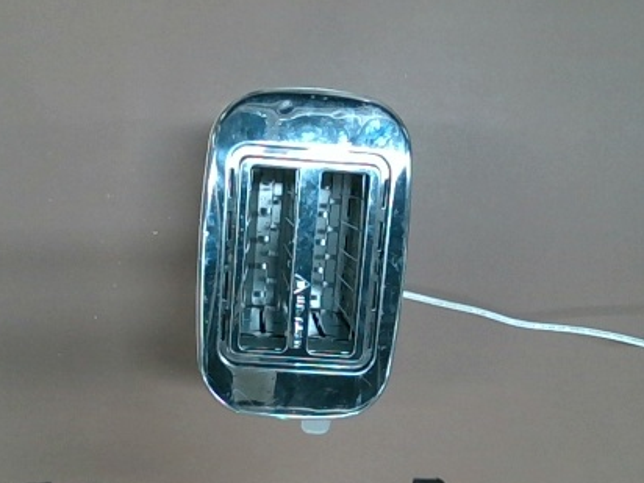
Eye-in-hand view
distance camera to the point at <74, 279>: 61 cm
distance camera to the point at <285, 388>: 46 cm
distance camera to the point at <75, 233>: 60 cm
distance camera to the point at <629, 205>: 66 cm
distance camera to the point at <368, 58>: 62 cm
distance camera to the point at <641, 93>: 65 cm
